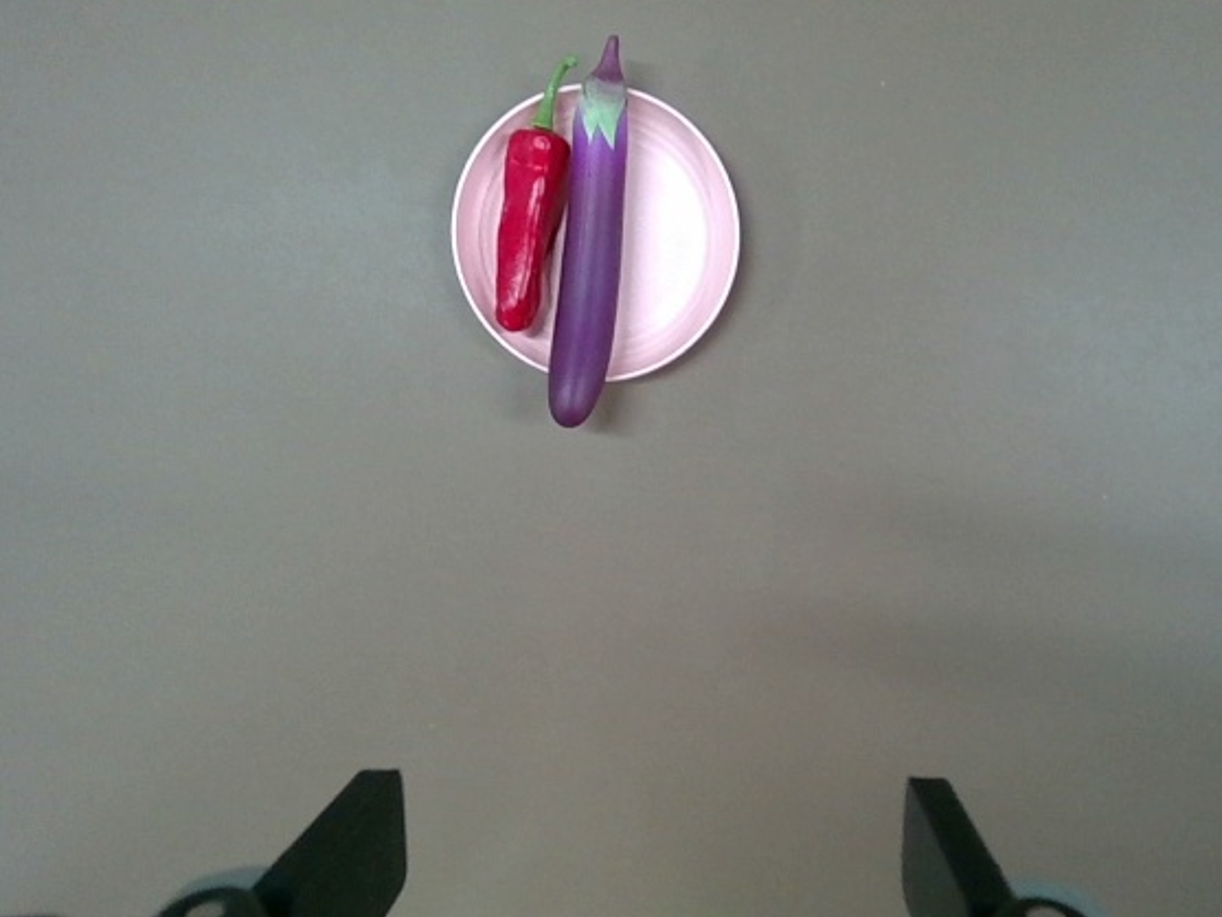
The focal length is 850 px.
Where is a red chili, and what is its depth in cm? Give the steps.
Location: (538, 154)
Edge pixels: (520, 329), (544, 93)
Span in pixels = √((544 − 520)² + (329 − 93)²) = 237 px
Real span ≈ 15.8 cm
Distance = focal length × real span ÷ span in pixels = 850 × 15.8 ÷ 237 = 56.7 cm
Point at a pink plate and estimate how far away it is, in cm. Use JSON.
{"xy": [681, 198], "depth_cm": 59.6}
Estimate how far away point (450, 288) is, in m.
0.615
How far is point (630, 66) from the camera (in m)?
0.590
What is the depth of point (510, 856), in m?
0.689
